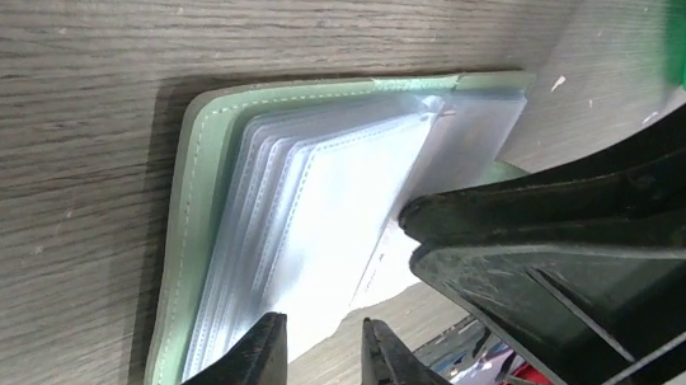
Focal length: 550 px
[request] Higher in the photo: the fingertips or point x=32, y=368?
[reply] The fingertips
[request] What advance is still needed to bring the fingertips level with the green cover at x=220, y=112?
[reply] 1.2 cm
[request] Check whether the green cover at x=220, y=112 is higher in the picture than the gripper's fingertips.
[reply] Yes
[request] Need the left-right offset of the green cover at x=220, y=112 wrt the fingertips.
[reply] Left: 2.0 cm
